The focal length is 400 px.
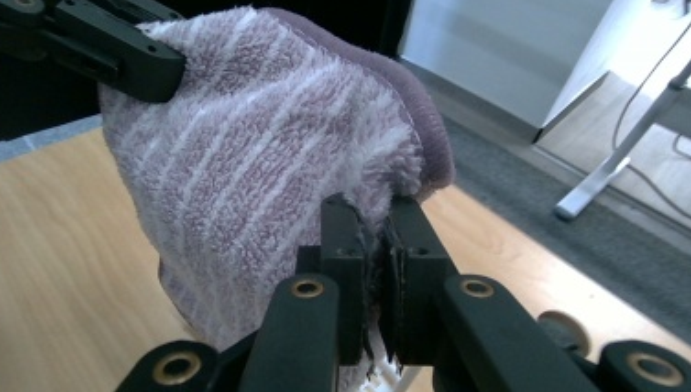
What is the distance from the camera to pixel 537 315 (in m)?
0.392

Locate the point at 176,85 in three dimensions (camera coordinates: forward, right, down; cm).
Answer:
(13.2, -5.7, -3.7)

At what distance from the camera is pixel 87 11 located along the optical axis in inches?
5.05

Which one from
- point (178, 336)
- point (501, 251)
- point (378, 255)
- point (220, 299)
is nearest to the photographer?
point (378, 255)

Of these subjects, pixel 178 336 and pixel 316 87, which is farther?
pixel 178 336

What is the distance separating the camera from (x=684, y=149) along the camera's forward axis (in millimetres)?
1731

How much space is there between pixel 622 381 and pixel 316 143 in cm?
8.8

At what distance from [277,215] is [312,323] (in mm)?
59

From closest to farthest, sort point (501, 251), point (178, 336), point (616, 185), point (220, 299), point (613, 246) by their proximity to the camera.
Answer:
point (220, 299)
point (178, 336)
point (501, 251)
point (613, 246)
point (616, 185)

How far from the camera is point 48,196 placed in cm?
42.7

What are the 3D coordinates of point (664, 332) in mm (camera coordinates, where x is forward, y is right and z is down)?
(394, 309, 133)

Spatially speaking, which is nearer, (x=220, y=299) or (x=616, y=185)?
(x=220, y=299)

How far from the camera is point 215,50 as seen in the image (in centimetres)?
12.9

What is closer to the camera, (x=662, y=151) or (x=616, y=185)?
(x=616, y=185)

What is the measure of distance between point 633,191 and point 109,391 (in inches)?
68.82

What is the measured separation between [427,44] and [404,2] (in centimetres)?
23.9

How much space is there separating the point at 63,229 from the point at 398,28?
1.572 meters

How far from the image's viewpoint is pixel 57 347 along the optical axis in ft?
1.048

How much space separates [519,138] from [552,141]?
137 mm

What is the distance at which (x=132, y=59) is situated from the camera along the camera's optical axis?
13.1 centimetres

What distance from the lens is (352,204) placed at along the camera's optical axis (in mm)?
100

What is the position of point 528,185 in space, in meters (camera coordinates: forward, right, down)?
(1.461, 0.661, -0.036)

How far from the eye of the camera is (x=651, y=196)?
1.505m
